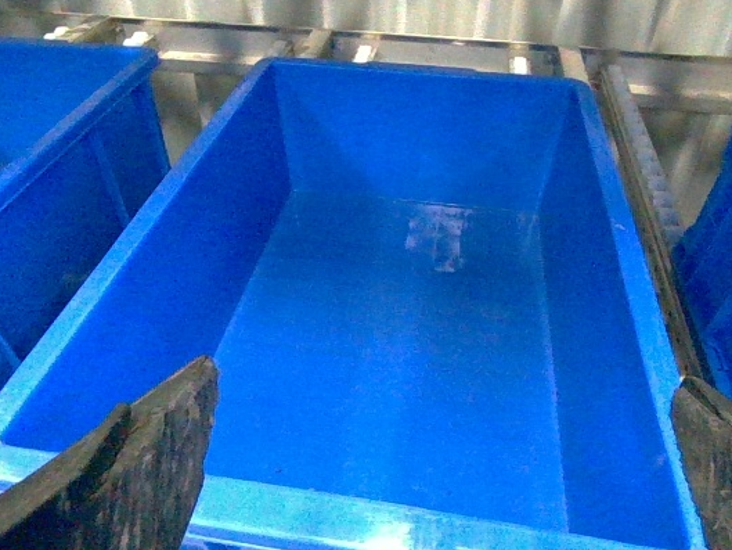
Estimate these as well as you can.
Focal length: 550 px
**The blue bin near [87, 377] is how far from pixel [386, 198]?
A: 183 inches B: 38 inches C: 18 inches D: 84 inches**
C

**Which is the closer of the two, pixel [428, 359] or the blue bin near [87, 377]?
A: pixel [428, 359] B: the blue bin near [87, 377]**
B

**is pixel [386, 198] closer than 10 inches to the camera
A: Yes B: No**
B

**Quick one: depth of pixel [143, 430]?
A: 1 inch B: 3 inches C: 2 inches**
B

